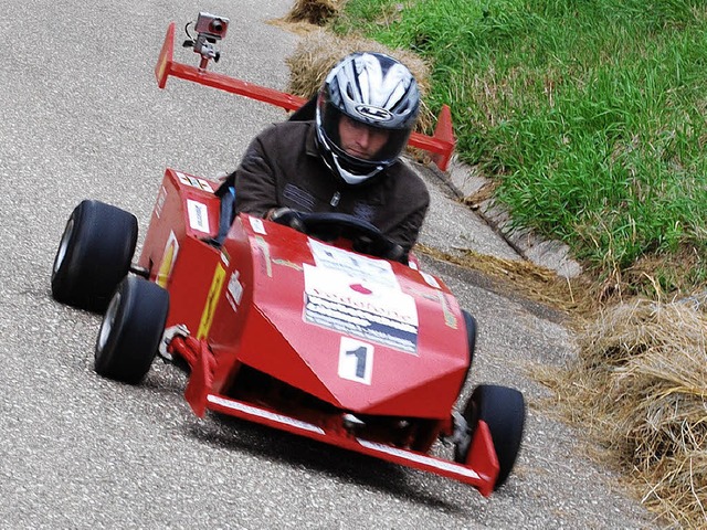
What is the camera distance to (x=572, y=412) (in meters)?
14.8

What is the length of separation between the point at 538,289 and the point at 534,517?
341 inches

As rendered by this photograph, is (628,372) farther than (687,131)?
No

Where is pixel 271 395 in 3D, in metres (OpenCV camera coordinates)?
(-0.30, 0.48, 10.64)

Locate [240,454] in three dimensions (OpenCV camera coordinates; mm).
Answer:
(-394, 659, 10164)

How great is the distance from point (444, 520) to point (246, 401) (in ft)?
3.06

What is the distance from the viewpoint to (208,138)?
22.4 m

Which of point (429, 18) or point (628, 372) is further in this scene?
point (429, 18)

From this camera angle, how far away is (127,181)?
18.5 m

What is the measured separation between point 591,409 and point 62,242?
3430 mm

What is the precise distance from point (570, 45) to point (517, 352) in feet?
33.3

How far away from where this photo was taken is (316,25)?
116 feet

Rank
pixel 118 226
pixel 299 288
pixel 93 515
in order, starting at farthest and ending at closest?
pixel 118 226
pixel 299 288
pixel 93 515

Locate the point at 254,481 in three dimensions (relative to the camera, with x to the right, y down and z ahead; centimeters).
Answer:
(-33, 72, 963)

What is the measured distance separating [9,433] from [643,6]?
1966 cm

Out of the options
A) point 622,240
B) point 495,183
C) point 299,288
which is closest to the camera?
point 299,288

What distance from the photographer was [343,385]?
32.7 feet

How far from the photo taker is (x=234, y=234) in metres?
11.3

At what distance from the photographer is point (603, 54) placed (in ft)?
84.3

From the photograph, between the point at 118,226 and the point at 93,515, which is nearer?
the point at 93,515

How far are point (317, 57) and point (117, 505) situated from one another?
1792cm

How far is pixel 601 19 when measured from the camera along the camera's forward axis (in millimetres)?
27984

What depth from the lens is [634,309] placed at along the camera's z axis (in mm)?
15961
